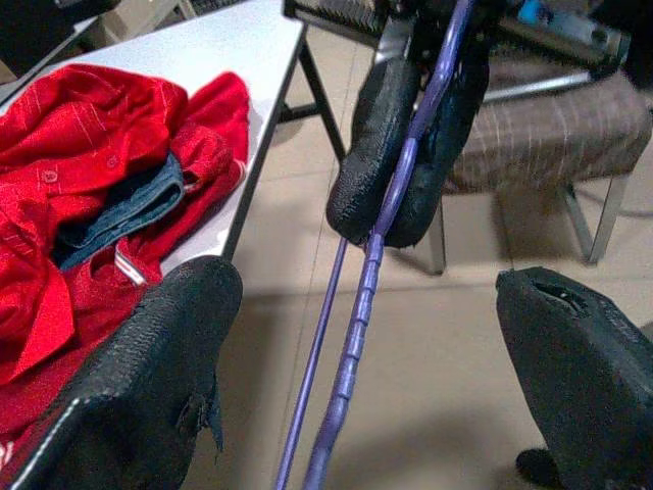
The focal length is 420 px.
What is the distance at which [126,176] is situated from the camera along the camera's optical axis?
36.3cm

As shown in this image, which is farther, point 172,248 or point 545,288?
point 172,248

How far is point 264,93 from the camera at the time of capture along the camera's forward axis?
519mm

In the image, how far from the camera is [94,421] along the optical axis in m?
0.054

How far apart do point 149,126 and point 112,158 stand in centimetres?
5.6

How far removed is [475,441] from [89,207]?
2.689ft

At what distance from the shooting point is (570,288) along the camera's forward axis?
3.17 inches

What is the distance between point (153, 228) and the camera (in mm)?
369

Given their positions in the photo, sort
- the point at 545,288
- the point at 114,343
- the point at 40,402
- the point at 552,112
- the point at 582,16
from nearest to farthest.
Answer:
the point at 114,343
the point at 545,288
the point at 582,16
the point at 40,402
the point at 552,112

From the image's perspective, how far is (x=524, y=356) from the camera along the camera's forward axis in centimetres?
8.5

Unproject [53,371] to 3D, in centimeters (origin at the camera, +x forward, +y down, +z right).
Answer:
(27.6, 8.2, -18.3)

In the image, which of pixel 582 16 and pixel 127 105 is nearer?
pixel 582 16

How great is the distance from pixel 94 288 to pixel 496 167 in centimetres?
77.0

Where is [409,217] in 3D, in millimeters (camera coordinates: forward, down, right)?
(119, -8, 23)

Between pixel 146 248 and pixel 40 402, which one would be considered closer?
pixel 40 402

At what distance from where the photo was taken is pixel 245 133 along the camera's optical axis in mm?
446

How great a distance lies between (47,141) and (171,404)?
38.1 centimetres

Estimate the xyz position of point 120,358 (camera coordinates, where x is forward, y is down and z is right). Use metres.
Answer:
(0.060, 0.016, -0.030)

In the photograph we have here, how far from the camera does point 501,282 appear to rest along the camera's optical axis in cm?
9.8

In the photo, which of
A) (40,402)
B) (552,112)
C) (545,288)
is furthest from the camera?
(552,112)

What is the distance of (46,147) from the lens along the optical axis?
1.167ft

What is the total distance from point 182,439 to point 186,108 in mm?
439

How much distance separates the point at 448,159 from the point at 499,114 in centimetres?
81.4
